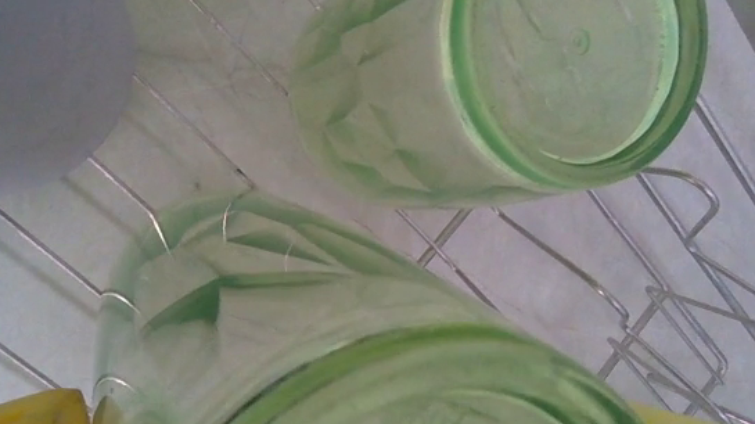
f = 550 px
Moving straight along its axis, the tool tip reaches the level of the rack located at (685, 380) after 6.3 in.
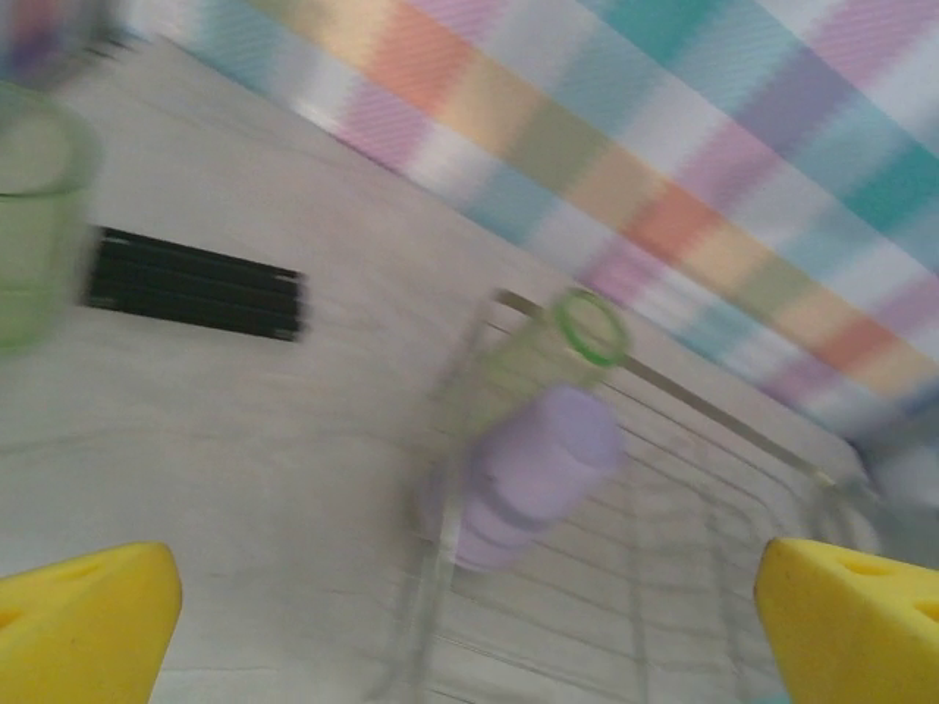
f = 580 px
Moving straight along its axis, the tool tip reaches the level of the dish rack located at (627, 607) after 10.5 in.
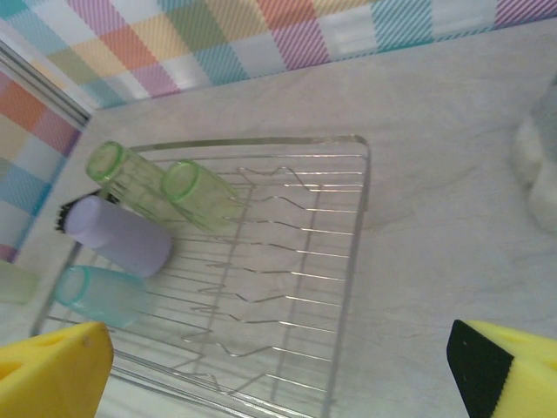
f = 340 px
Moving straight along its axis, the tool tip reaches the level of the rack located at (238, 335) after 10.3 in.
